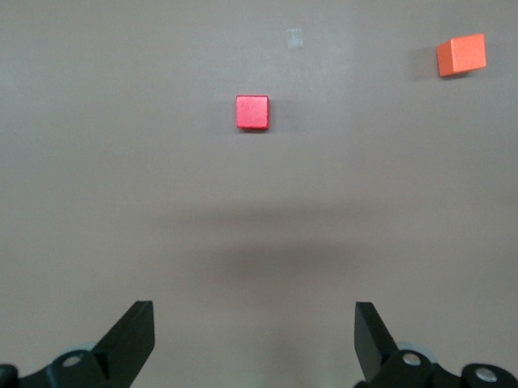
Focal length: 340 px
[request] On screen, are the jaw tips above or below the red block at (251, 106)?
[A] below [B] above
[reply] A
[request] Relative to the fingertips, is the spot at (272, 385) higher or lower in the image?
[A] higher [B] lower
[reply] B
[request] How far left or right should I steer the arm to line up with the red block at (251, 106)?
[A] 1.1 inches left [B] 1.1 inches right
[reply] A
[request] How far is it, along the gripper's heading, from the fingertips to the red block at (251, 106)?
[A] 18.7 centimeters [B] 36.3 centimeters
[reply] B
